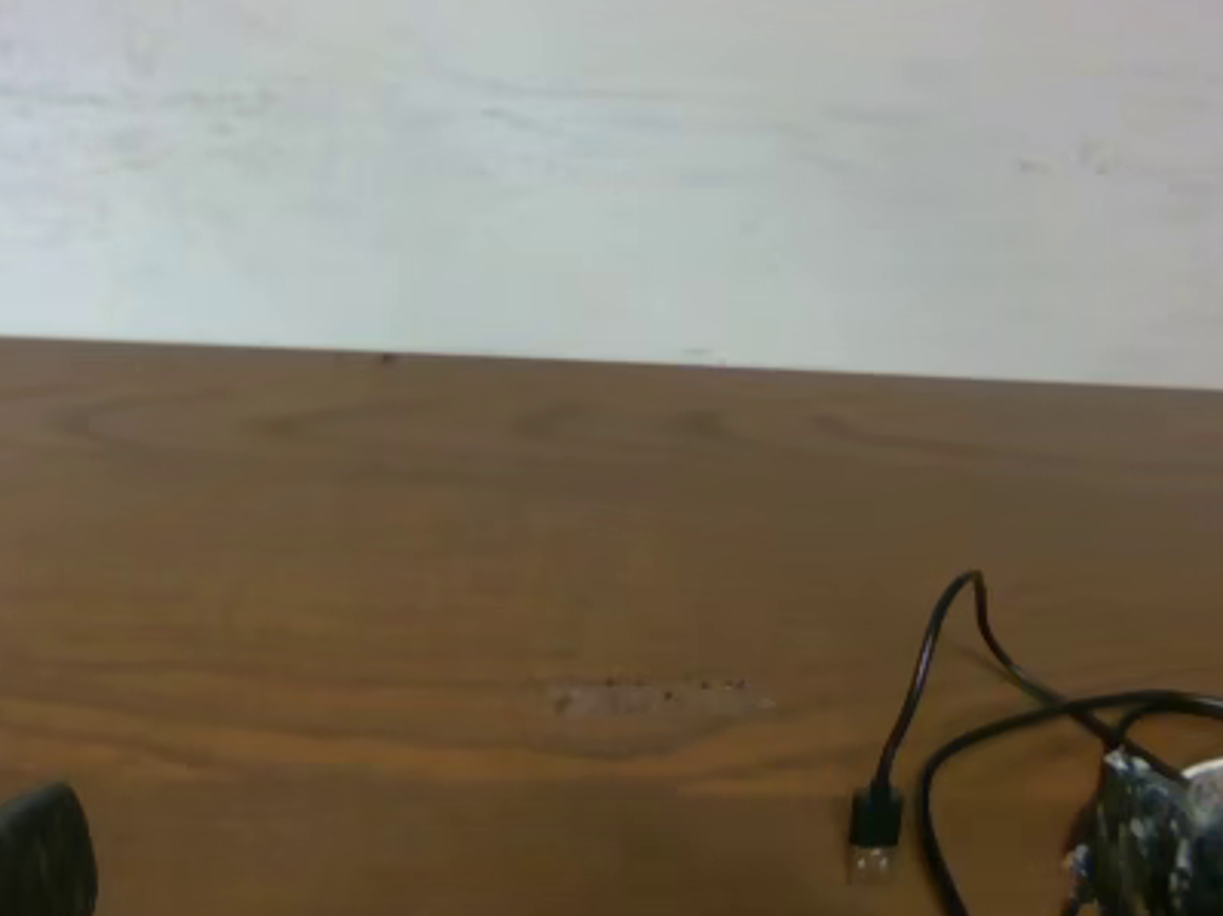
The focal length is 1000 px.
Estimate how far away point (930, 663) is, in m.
0.39
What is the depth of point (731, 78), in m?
0.53
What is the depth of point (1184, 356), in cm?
62.3
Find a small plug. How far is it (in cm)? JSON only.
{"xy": [875, 804], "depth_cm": 32.0}
